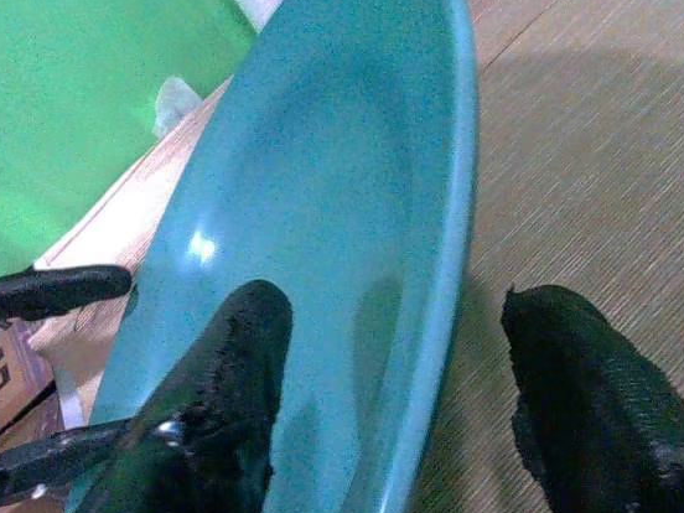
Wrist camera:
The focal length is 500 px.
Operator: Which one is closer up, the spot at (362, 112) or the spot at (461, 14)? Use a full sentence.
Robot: Out of the spot at (362, 112) and the spot at (461, 14), closest to the camera is the spot at (461, 14).
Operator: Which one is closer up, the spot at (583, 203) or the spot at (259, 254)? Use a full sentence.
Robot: Out of the spot at (583, 203) and the spot at (259, 254), closest to the camera is the spot at (583, 203).
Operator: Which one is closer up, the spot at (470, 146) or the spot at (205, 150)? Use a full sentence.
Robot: Out of the spot at (470, 146) and the spot at (205, 150), closest to the camera is the spot at (470, 146).
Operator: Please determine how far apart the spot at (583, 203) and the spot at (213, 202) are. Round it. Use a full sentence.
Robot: A straight line from the spot at (583, 203) to the spot at (213, 202) would be 0.16 metres long.
